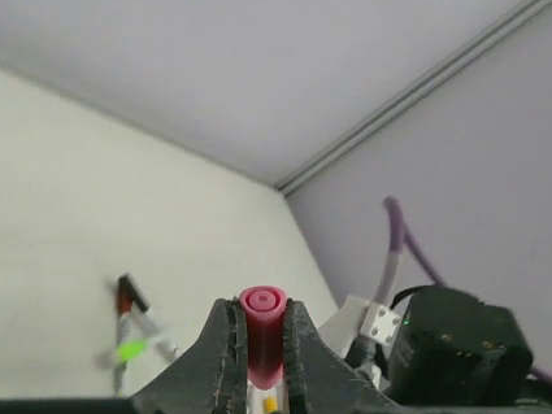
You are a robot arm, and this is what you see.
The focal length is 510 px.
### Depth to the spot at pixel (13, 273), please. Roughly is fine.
about 16 inches

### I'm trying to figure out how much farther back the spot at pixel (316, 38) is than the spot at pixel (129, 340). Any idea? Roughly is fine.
about 12 inches

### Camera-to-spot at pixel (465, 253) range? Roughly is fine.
about 34 inches

